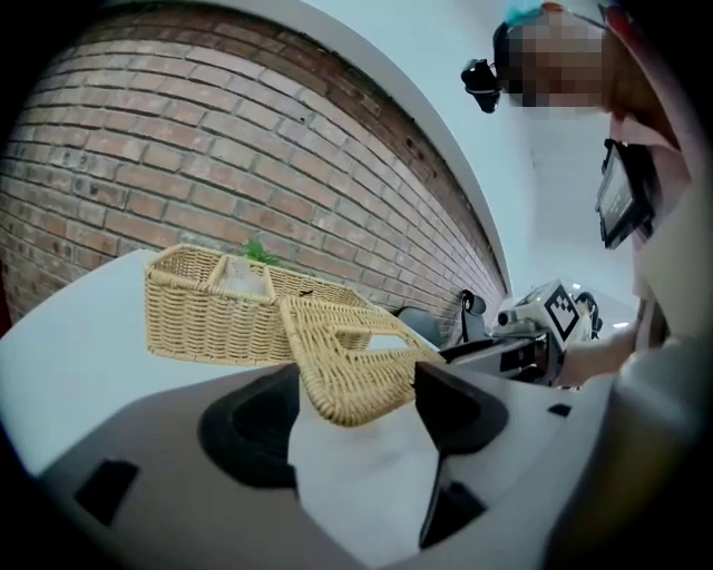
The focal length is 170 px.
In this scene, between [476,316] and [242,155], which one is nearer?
[242,155]

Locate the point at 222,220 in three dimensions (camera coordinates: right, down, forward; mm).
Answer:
(-319, -150, 320)

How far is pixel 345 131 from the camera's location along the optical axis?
0.38 metres

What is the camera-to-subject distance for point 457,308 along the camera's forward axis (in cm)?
122.0

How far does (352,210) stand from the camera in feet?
1.60

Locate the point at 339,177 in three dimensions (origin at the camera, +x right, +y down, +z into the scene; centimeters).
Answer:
(-5.2, -30.3, 42.9)

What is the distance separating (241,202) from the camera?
1.077 ft

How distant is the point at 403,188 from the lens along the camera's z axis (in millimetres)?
555

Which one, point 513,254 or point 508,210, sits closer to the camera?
point 508,210

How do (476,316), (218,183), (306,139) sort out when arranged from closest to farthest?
(218,183), (306,139), (476,316)

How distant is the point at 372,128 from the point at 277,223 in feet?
1.36

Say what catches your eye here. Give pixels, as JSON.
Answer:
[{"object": "lid", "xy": [344, 373]}]

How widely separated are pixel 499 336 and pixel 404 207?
0.54m

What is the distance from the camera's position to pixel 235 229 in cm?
34.4

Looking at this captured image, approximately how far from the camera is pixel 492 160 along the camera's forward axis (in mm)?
540

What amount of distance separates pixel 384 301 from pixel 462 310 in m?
0.63

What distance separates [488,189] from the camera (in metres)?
0.63

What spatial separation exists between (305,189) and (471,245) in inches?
42.79
